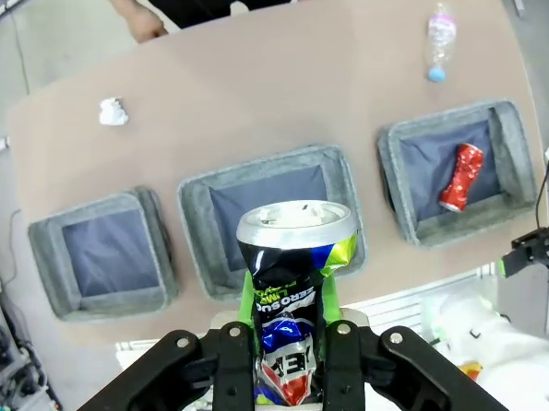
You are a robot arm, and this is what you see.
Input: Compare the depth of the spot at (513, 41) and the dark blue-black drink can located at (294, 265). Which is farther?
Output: spot at (513, 41)
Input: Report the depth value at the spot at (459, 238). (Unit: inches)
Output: 20.6
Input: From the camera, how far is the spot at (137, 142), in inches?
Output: 23.8
